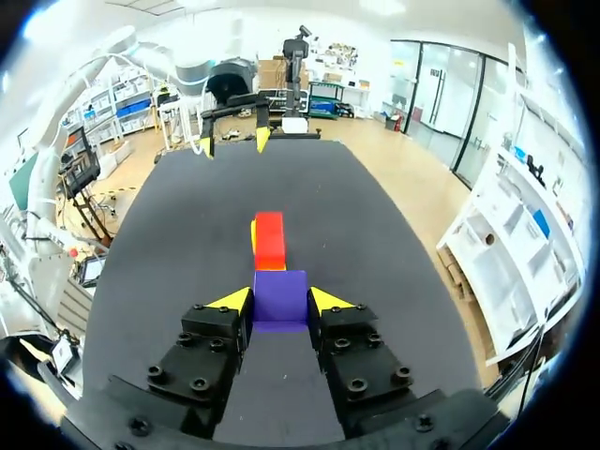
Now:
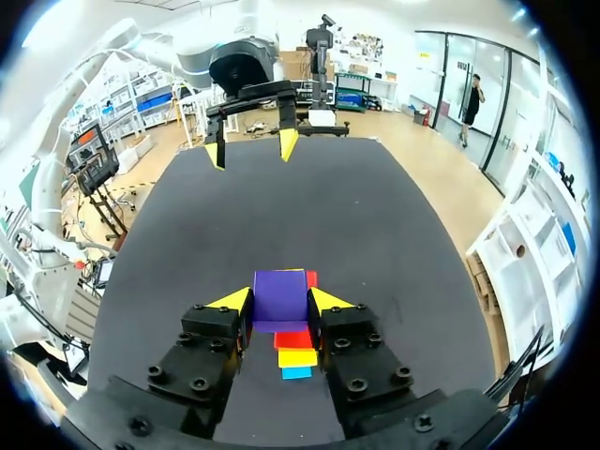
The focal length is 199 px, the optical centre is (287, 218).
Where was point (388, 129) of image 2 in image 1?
[360, 136]
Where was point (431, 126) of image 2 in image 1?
[403, 131]
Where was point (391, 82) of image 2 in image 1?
[364, 89]
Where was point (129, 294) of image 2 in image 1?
[128, 267]
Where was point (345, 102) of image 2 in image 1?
[318, 110]
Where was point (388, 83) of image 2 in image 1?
[361, 91]
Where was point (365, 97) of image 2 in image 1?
[337, 104]
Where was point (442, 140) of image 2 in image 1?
[413, 144]
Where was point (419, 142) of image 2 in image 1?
[390, 147]
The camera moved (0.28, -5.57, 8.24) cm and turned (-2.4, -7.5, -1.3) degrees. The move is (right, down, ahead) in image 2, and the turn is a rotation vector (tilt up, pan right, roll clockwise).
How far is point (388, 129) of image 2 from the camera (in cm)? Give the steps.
In image 1: (360, 136)
Lens distortion: too large to triangulate
Depth ≈ 266.1 cm
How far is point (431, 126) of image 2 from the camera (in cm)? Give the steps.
In image 1: (403, 131)
Lens distortion: too large to triangulate
Depth ≈ 305.2 cm
